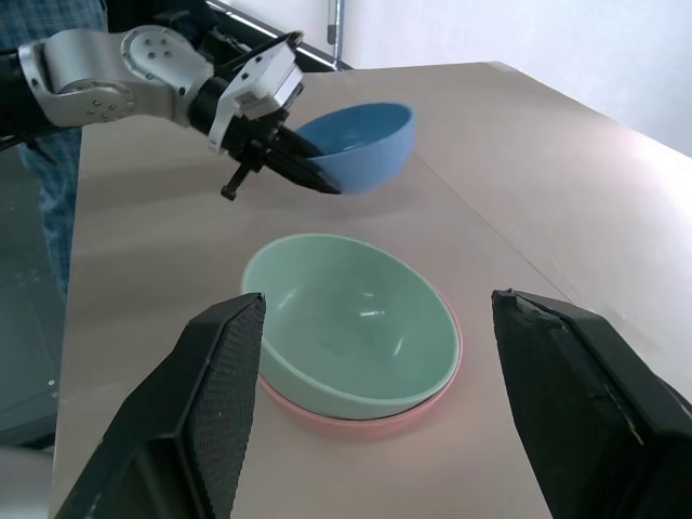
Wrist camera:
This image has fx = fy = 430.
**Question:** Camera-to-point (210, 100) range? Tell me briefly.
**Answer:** It's 33.3 centimeters away.

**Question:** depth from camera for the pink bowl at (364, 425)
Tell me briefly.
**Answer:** Estimated at 24.6 centimeters.

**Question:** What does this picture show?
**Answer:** A robot arm holds a blue bowl over a table where a green bowl sits inside a pink one, with the dark jaws of another gripper in the foreground.

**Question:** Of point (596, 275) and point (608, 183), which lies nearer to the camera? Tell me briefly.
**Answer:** Point (596, 275) is closer to the camera.

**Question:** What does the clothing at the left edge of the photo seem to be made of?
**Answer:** It seems to be made of woven fabric.

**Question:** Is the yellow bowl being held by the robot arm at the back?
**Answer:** The bowl held by that robot arm is blue, not yellow.

